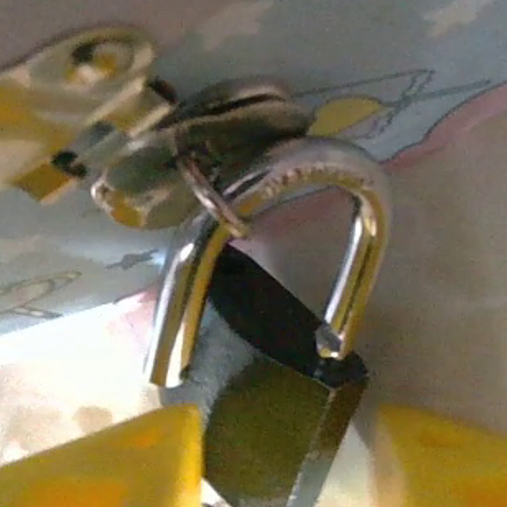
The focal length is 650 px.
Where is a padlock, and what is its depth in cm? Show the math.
Pixel: (274, 376)
Opposite edges: (156, 313), (351, 346)
Span in pixels = √((351 − 156)² + (346 − 313)²) = 198 px
True span ≈ 2.5 cm
Depth = focal length × true span / span in pixels = 650 × 2.5 / 198 = 8.2 cm
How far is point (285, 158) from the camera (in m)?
0.062
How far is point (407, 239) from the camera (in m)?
0.096
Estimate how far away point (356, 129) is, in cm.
7.8
